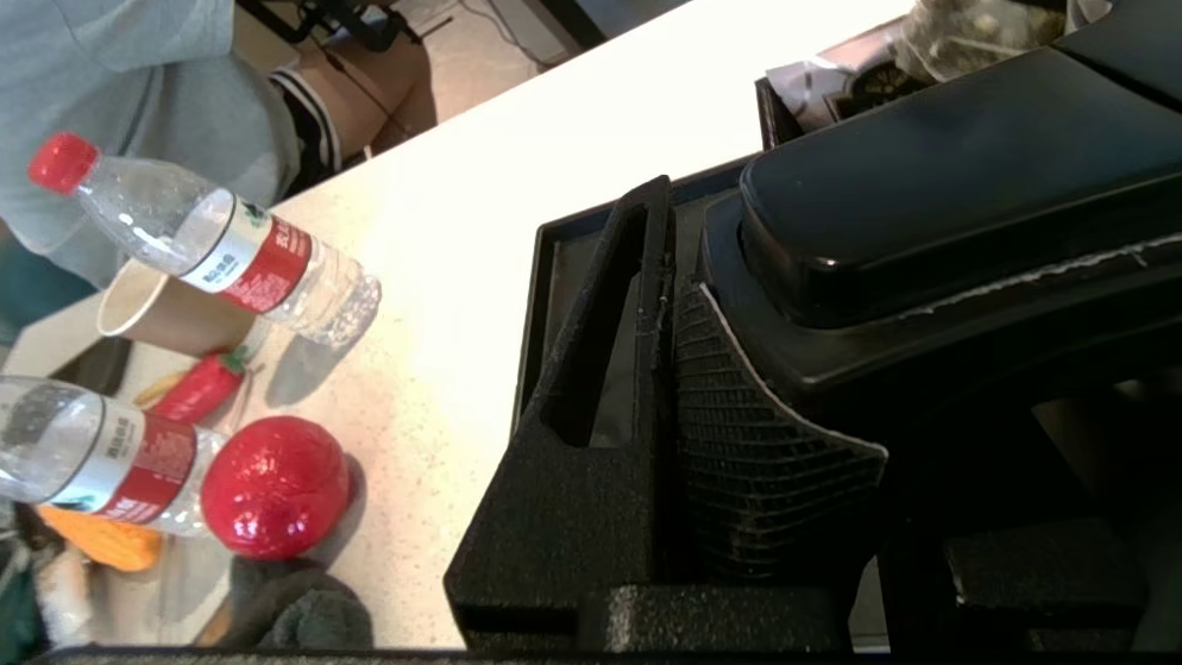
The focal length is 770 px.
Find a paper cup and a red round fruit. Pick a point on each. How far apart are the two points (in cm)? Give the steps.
Paper cup: at (157, 313), depth: about 54.9 cm
Red round fruit: at (278, 474), depth: about 43.0 cm
Difference across the image: about 17.2 cm
Depth difference = 54.9 - 43.0 = 11.9 cm
Total distance = sqrt(difference across the image^2 + depth difference^2) = sqrt(17.2^2 + 11.9^2) = 20.9 cm
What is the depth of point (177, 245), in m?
0.464
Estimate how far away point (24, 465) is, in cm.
41.2
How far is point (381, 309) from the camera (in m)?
0.558
